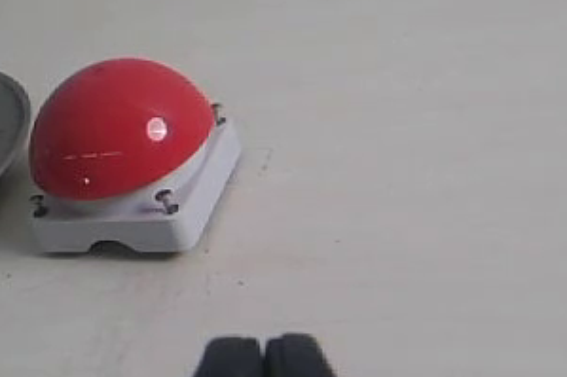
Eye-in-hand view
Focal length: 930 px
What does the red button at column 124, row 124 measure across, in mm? 90 mm
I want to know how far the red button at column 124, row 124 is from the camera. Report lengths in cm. 43.5 cm
